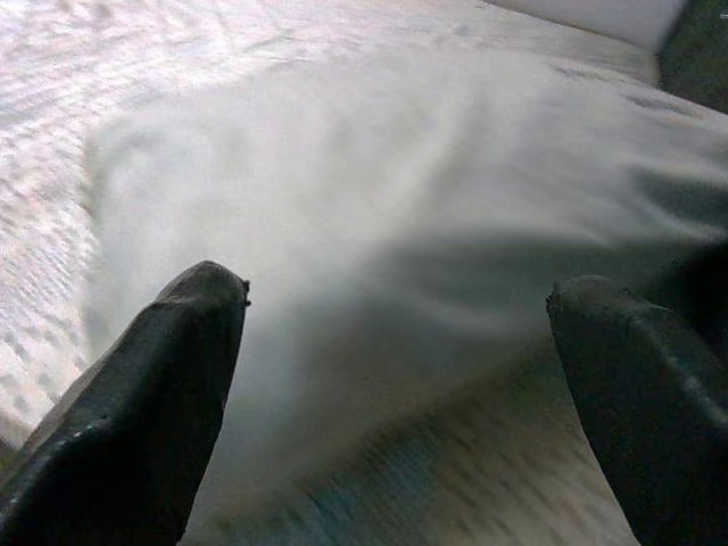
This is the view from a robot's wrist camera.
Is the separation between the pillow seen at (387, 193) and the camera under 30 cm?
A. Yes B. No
A

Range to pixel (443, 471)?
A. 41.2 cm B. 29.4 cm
B

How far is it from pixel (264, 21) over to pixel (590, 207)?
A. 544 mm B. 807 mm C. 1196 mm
B

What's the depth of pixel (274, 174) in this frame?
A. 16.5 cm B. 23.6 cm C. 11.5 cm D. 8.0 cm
B

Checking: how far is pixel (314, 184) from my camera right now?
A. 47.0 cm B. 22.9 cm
B

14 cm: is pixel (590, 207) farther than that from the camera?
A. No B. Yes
B

